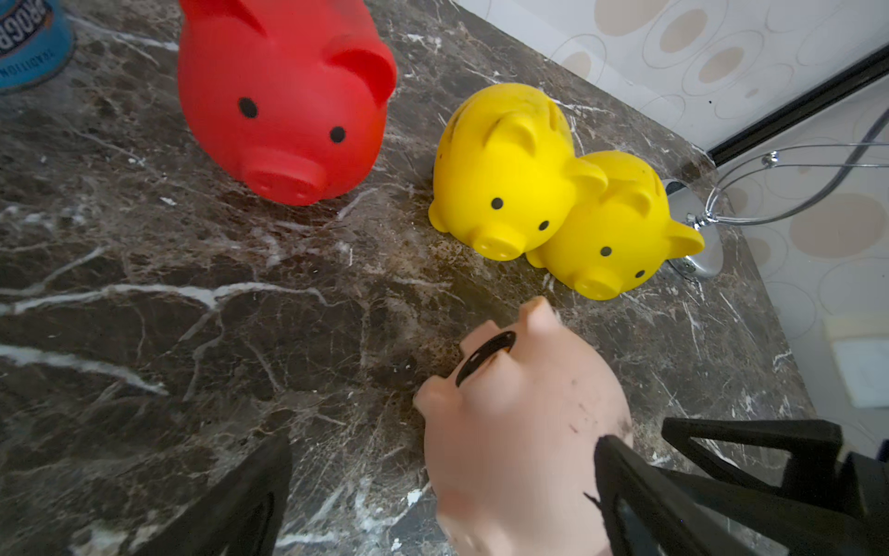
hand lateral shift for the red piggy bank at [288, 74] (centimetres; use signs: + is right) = -6.3
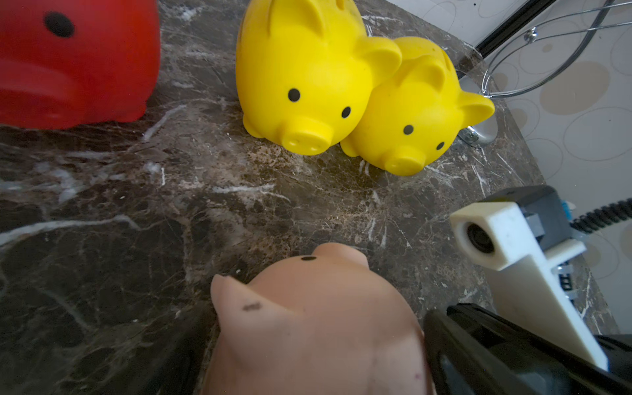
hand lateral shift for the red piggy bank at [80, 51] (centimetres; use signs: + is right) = -9.4
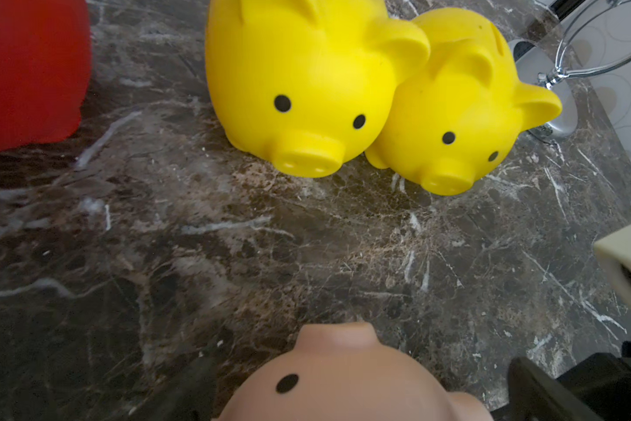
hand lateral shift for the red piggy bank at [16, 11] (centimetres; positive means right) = -10.3
